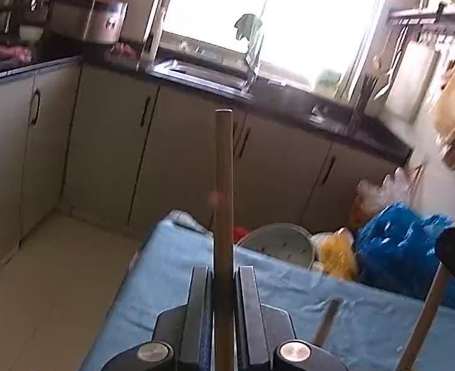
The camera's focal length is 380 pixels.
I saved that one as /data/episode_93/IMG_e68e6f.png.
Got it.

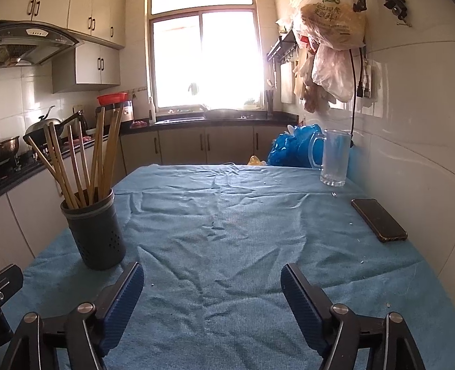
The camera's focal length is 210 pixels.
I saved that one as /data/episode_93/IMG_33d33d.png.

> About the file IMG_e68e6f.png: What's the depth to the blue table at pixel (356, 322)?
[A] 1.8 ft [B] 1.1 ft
A
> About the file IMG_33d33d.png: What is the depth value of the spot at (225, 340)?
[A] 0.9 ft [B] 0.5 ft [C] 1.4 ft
B
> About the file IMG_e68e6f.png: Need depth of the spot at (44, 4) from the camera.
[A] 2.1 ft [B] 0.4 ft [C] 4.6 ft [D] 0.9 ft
C
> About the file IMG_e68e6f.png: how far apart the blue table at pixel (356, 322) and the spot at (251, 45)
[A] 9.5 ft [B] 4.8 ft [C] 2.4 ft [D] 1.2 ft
B
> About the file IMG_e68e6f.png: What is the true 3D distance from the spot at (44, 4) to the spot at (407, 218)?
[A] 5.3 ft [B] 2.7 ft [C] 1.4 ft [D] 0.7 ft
A
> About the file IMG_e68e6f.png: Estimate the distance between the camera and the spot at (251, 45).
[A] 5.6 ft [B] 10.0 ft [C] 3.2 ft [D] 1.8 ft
A
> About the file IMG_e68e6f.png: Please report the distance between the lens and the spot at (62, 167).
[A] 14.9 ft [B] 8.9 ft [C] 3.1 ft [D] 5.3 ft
D
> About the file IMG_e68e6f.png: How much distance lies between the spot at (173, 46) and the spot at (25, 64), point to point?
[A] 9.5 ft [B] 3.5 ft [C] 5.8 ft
B
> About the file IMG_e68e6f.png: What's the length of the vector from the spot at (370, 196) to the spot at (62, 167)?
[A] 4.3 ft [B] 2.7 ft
A
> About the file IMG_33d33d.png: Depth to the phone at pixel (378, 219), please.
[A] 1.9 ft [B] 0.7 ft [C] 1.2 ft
C
